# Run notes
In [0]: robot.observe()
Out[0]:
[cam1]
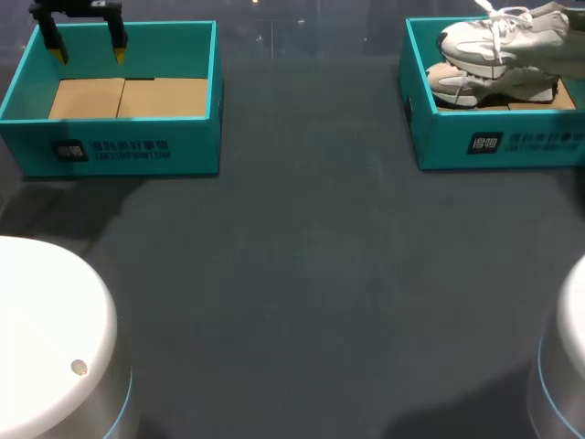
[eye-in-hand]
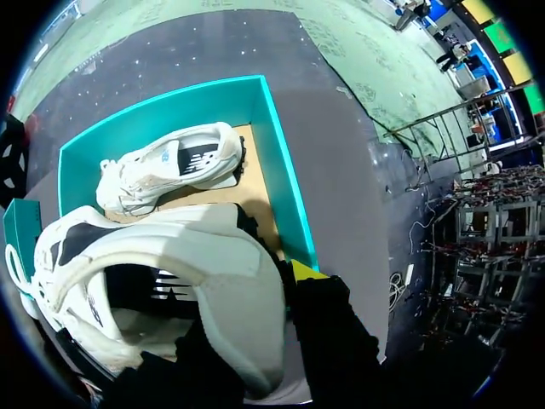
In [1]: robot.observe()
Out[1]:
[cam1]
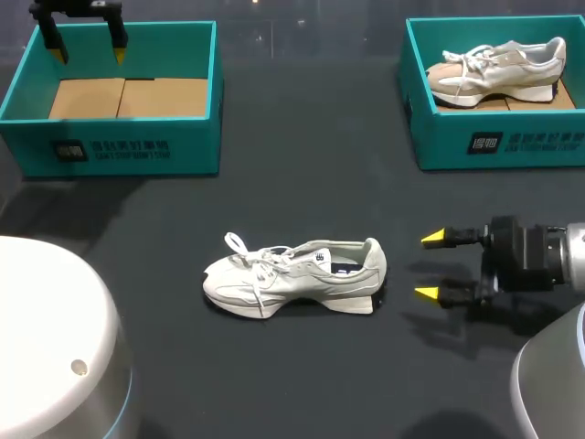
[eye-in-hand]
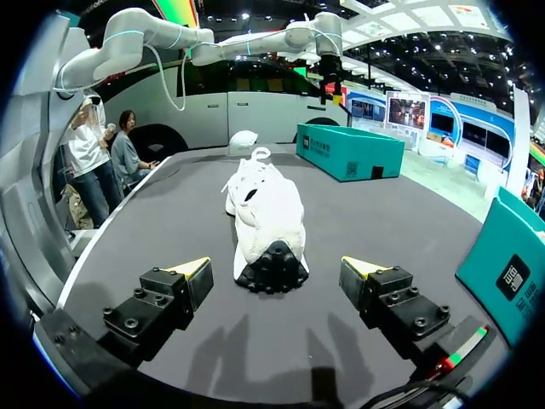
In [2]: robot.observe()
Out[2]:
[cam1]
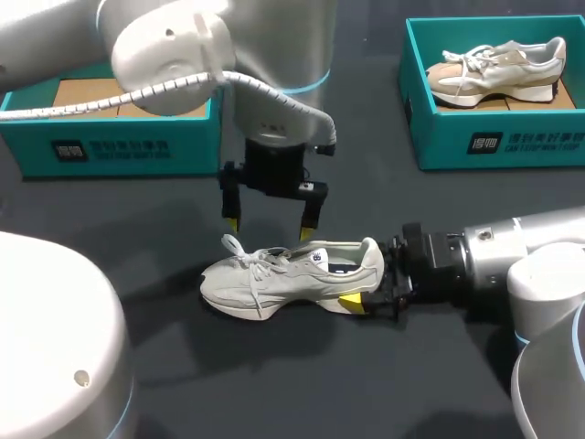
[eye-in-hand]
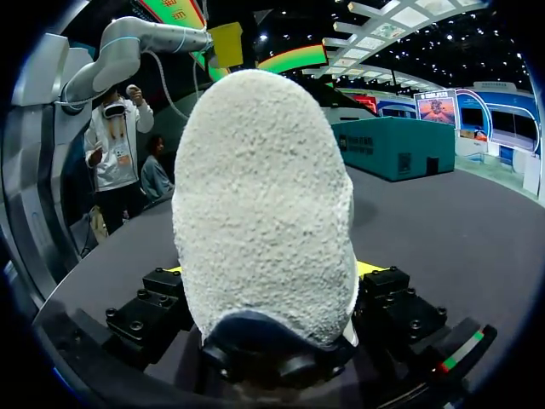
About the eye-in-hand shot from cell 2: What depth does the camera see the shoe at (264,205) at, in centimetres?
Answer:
4.6 centimeters.
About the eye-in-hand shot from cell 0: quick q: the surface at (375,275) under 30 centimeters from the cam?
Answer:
Nope.
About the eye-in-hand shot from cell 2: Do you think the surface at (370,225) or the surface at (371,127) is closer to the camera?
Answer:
The surface at (370,225).
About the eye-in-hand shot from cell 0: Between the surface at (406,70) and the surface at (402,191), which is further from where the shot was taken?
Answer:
The surface at (406,70).
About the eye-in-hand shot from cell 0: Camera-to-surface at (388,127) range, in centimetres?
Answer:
148.4 centimeters.
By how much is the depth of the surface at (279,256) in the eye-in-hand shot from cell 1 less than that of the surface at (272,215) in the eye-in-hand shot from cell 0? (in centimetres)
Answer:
17.1 centimeters.
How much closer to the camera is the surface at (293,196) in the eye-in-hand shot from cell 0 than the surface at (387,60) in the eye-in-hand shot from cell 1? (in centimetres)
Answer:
396.5 centimeters.
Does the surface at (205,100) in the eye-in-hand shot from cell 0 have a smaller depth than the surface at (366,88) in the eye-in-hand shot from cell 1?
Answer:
Yep.
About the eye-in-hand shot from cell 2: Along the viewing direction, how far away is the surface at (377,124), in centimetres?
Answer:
34.3 centimeters.
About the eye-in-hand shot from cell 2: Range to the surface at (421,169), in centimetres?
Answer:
32.7 centimeters.
